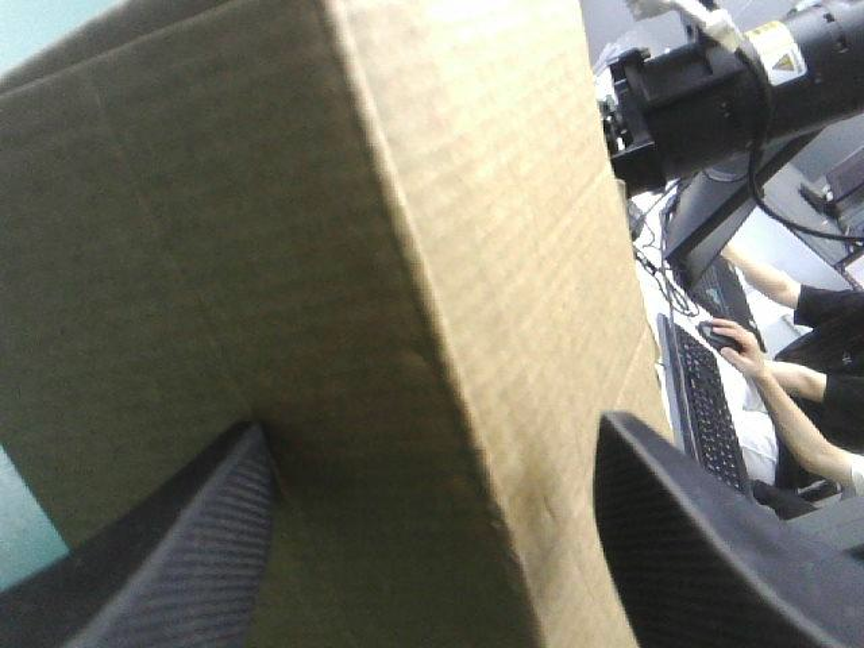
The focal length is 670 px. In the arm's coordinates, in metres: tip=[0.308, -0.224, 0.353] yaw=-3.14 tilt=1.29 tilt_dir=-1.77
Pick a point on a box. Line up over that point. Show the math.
Box: at (328, 222)
Where the gripper would land: (435, 465)
Offset right in the image: about -0.039 m
Offset up in the image: about 0.008 m
Image right, in the arm's axes = (cos(yaw), sin(yaw)) = (cos(-3.14), sin(-3.14)) = (-1.000, -0.002)
Image up, in the arm's axes = (-sin(yaw), cos(yaw)) = (0.002, -1.000)
Move = offset right * image right + offset up * image up = -0.039 * (-1.000, -0.002) + 0.008 * (0.002, -1.000) = (0.039, -0.008) m
New position = tip + move = (0.308, -0.224) + (0.039, -0.008) = (0.347, -0.232) m
Distance to move = sqrt(0.039^2 + (-0.008)^2) = 0.040 m
Lined up to begin with (within 0.02 m)? 0.040 >= 0.02, so no
